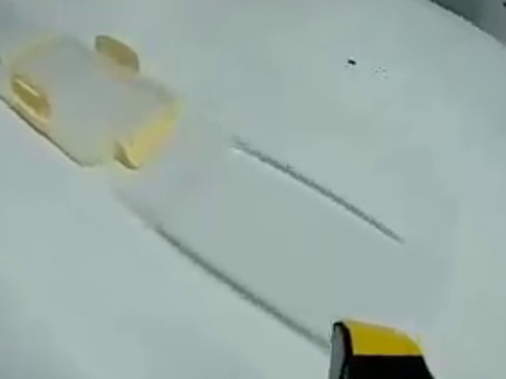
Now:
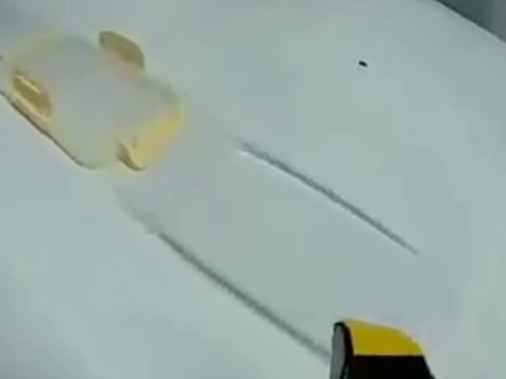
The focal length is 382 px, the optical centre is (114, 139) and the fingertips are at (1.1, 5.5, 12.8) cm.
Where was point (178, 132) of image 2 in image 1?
[174, 131]
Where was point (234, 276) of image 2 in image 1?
[232, 270]
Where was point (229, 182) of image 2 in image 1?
[224, 179]
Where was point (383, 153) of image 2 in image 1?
[374, 149]
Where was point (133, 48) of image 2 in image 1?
[128, 51]
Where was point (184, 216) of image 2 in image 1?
[181, 214]
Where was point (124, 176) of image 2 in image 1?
[121, 175]
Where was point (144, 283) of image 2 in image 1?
[142, 277]
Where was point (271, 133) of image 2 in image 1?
[263, 130]
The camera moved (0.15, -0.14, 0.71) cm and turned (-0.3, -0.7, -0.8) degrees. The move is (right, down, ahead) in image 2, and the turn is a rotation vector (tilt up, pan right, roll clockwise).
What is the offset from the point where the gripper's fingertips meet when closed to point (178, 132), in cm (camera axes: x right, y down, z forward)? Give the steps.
Match in image 1: (174, 131)
Lens distortion: small
Without the rotation = (174, 131) rotated by (0.3, 0.7, 0.8) degrees = (179, 130)
Shift in y = 130 − 132 = -2 px, too small to triangulate
Depth by eye ≈ 29.7 cm
Right of the camera = (x − centre x) × depth ÷ focal length = (178 − 114) × 29.7 ÷ 382 = 5.0 cm
Down from the camera = (y − centre y) × depth ÷ focal length = (132 − 139) × 29.7 ÷ 382 = -0.5 cm
From the fingertips = (right, down, depth) − fingertips = (5.0, -0.5, 29.7) − (1.1, 5.5, 12.8) = (3.9, -6.0, 16.9) cm
Between the fingers? no
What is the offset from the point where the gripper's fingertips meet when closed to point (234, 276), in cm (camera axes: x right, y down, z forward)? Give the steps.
Match in image 1: (232, 270)
Lens distortion: too large to triangulate
Depth by eye ≈ 20.2 cm
Right of the camera ≈ 6.9 cm
Down from the camera ≈ 7.9 cm
From the fingertips = (right, down, depth) − fingertips = (6.9, 7.9, 20.2) − (1.1, 5.5, 12.8) = (5.8, 2.4, 7.4) cm
Between the fingers? no
